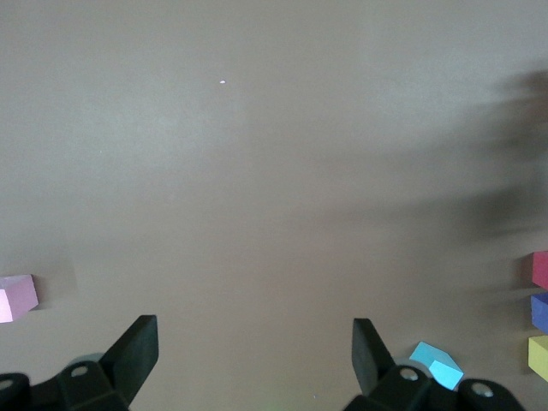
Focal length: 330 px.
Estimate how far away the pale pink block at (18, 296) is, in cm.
56.3
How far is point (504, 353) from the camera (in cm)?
64.3
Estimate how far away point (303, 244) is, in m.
0.59
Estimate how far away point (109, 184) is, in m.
0.57
